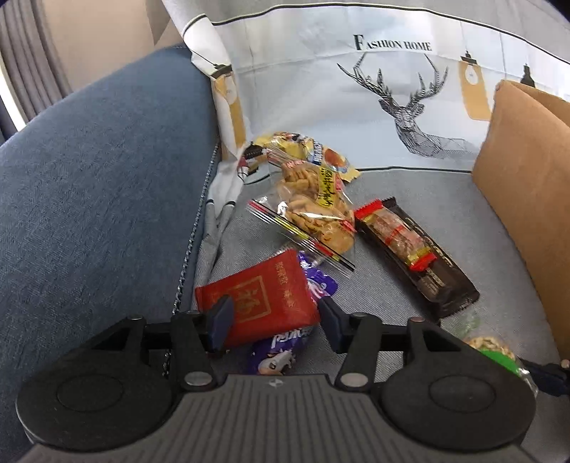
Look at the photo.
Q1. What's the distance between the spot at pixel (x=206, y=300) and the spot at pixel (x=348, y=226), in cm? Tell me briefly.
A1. Going straight from the spot at pixel (x=206, y=300) to the spot at pixel (x=348, y=226) covers 11.6 centimetres.

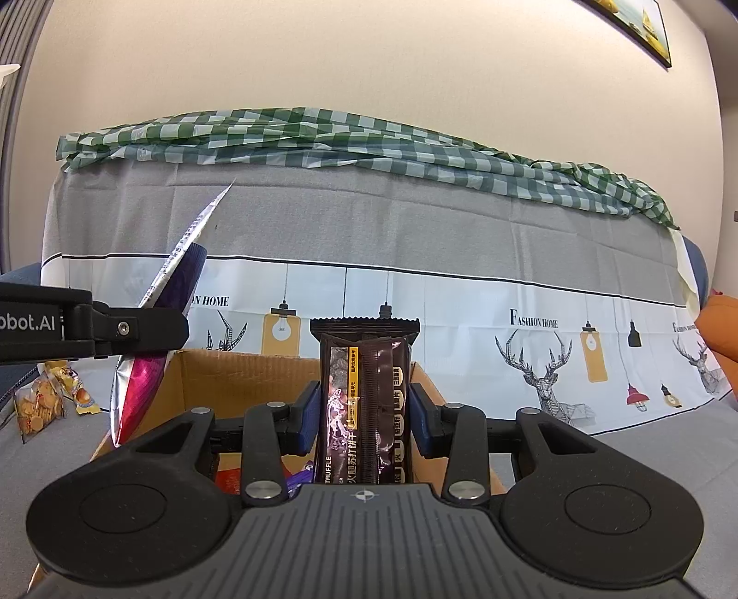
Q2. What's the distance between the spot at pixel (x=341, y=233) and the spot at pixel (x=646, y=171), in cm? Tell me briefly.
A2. Going straight from the spot at pixel (x=341, y=233) to the spot at pixel (x=646, y=171) covers 110.7 centimetres.

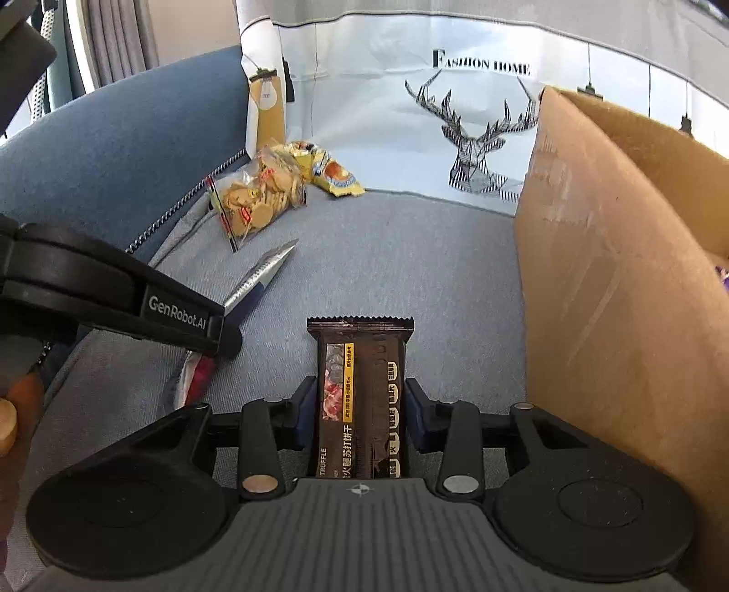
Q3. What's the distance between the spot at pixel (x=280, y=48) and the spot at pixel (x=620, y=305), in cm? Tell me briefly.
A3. Going straight from the spot at pixel (x=280, y=48) to the spot at pixel (x=620, y=305) covers 46.0 centimetres.

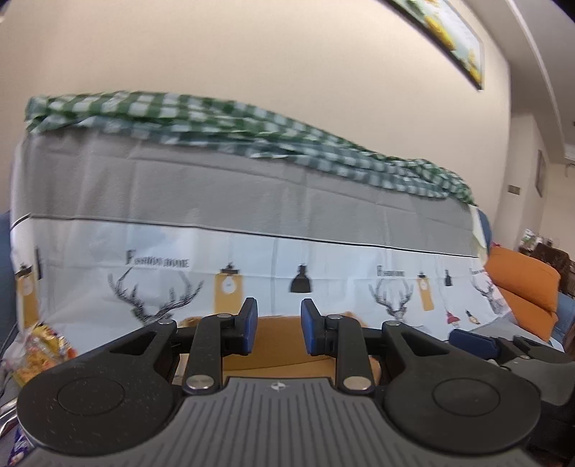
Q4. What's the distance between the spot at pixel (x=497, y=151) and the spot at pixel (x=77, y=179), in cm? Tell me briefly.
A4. Going straight from the spot at pixel (x=497, y=151) to the spot at pixel (x=77, y=179) covers 221.5 centimetres.

